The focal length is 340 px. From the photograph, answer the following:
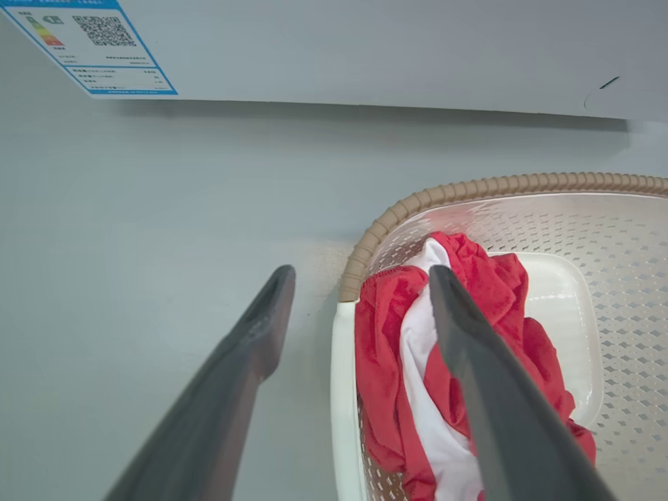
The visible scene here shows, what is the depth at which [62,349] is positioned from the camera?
0.280 metres

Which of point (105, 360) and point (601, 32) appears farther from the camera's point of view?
point (105, 360)

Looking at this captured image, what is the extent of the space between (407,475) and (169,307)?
0.714 ft

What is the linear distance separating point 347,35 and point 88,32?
156 mm

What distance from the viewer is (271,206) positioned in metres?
0.314

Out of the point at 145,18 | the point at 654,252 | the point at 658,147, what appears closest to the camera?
the point at 145,18

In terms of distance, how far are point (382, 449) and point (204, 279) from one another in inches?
7.51

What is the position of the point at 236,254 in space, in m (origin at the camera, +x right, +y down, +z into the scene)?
(-0.084, 0.004, 0.305)

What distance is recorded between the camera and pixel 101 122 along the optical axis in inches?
12.27

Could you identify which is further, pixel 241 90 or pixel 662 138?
pixel 662 138

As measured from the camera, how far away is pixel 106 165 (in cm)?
30.7

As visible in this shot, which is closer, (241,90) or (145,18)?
(145,18)

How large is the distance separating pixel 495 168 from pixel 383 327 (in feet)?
0.736

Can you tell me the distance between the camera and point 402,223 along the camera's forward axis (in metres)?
0.179

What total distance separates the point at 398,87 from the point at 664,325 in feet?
0.947

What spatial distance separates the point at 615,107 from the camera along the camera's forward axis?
0.298 m

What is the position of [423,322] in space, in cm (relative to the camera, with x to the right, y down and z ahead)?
(5.8, 4.7, 22.0)

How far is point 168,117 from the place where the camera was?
318mm

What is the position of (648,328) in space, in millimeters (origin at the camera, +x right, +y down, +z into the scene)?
(264, 66, 264)

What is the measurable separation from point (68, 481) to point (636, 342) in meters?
0.469

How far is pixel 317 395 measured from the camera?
286 mm

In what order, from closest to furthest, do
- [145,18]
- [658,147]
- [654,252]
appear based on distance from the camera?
1. [145,18]
2. [654,252]
3. [658,147]

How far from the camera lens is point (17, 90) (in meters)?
0.307
